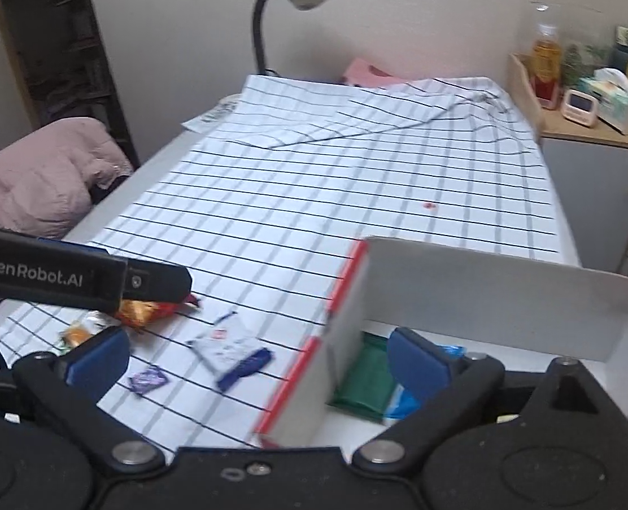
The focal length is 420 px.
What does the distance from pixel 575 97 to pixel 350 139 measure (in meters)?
0.500

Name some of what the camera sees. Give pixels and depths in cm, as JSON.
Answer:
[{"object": "small purple wrapper", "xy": [148, 380], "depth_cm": 39.5}, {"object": "green packet", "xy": [367, 380], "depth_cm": 37.3}]

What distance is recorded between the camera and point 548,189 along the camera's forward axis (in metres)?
0.599

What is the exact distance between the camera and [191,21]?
42.10 inches

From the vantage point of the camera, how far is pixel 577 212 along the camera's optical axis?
0.779 metres

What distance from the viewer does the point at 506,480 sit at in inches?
1.99

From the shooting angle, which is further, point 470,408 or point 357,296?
point 357,296

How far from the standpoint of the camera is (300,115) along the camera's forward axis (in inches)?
35.89

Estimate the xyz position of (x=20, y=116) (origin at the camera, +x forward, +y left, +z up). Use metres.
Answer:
(1.801, 1.585, 0.752)

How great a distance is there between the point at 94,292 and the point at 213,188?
0.593 m

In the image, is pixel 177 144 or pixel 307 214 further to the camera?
pixel 177 144

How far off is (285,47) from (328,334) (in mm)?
990

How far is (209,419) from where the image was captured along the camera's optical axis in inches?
14.39

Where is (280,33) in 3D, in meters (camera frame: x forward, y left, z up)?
(1.046, 0.078, 0.610)

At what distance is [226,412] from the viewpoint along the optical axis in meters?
0.371

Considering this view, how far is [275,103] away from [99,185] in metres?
0.613

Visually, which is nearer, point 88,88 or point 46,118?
point 46,118

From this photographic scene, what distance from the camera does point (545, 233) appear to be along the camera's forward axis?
0.520m
